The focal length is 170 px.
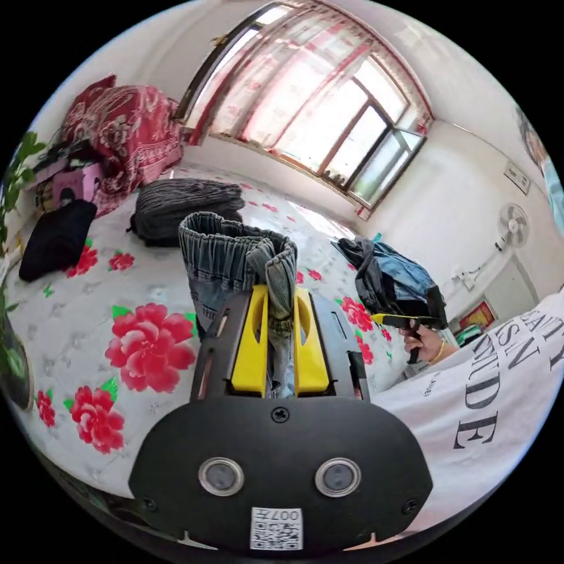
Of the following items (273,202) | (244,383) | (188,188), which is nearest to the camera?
(244,383)

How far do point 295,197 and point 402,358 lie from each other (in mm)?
1938

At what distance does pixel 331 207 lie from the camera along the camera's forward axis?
2.13 m

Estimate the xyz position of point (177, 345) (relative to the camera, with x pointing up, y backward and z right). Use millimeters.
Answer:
(-125, -301, -230)

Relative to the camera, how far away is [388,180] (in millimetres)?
1930

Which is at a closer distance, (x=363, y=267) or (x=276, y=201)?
(x=363, y=267)

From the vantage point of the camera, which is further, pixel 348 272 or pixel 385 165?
pixel 385 165

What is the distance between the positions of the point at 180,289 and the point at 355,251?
1.20 metres

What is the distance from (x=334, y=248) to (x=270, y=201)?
69.7 centimetres

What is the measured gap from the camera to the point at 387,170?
1.91 meters

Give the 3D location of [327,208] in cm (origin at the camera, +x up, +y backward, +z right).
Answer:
(110.1, -213.6, 62.4)

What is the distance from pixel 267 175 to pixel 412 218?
6.326ft

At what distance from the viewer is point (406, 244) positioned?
1.82 meters

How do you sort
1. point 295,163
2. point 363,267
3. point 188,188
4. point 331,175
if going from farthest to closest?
point 331,175
point 295,163
point 363,267
point 188,188

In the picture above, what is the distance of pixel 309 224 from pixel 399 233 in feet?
4.93

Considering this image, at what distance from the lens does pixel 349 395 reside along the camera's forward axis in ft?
0.18

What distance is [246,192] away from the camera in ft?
4.02

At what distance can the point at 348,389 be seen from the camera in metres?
0.06

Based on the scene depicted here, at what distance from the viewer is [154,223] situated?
1.161 feet

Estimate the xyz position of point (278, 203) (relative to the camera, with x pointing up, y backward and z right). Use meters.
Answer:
(0.765, -1.407, -0.042)

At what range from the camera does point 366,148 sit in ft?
5.65

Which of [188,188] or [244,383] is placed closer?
[244,383]

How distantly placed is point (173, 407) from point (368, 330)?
75.3 centimetres
